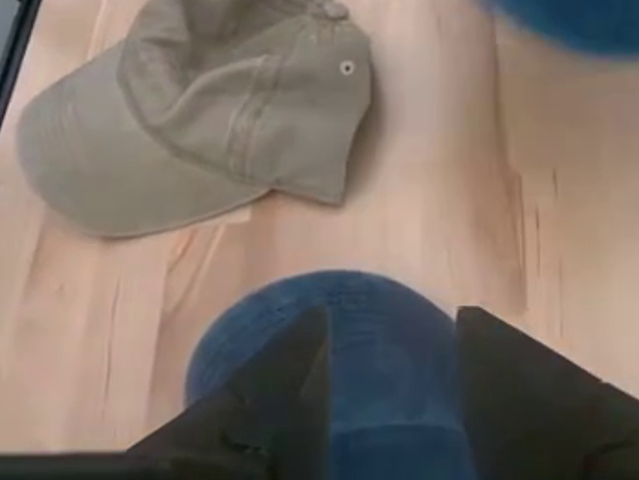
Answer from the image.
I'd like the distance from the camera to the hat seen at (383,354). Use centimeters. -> I'd say 25 centimeters.
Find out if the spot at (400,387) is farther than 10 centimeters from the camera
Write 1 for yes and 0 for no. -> 1
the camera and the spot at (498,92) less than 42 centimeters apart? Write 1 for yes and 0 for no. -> 1
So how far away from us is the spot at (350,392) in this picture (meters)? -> About 0.24 meters from the camera.
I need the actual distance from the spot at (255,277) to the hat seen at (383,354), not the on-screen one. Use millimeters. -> The distance is about 92 millimeters.
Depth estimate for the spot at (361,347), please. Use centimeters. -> It's about 25 centimeters away.
